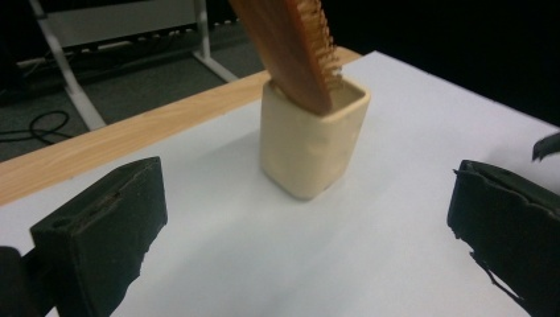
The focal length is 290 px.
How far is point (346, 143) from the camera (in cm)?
28.2
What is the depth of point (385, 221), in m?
0.300
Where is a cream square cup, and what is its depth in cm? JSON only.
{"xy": [308, 141], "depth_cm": 25.1}
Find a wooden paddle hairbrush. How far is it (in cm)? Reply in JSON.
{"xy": [284, 23], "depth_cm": 17.0}
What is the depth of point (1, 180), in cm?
31.9
